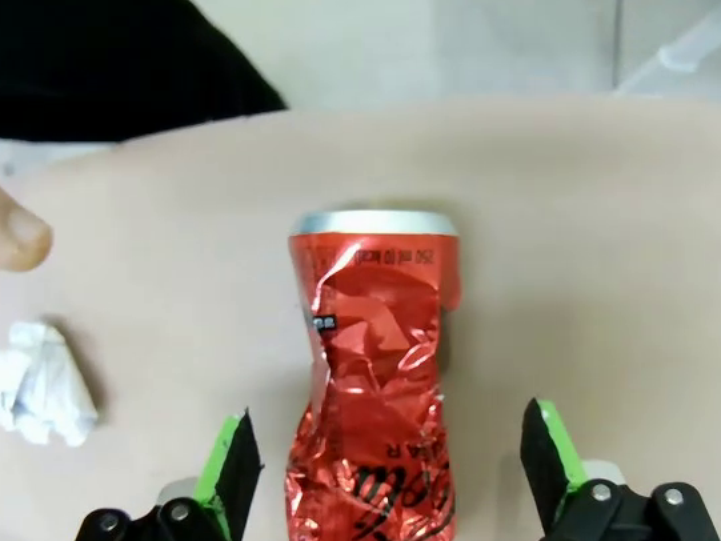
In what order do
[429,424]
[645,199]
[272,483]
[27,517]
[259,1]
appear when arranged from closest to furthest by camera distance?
1. [429,424]
2. [645,199]
3. [272,483]
4. [27,517]
5. [259,1]

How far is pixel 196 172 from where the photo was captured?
0.178 m

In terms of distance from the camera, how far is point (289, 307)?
6.89 inches

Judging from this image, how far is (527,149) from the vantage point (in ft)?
0.526

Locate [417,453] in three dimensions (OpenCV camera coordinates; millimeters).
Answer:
(17, 52, 133)

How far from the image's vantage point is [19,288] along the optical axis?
7.69 inches

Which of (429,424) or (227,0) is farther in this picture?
(227,0)

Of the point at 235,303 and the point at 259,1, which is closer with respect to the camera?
the point at 235,303

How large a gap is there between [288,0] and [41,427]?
3.790 feet

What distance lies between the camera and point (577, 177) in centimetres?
15.8

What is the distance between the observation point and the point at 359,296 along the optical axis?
0.419 ft

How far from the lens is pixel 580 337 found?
160 mm

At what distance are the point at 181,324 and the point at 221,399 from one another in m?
0.033

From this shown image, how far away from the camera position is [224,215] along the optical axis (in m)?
0.177

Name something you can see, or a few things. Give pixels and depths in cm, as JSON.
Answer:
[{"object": "can", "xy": [371, 403], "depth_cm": 13.1}, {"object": "paper ball", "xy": [37, 383], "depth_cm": 16.1}]

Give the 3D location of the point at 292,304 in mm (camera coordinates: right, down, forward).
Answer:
(-25, 12, 175)

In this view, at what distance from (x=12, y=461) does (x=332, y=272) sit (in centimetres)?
22.4

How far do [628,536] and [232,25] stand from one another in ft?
4.159
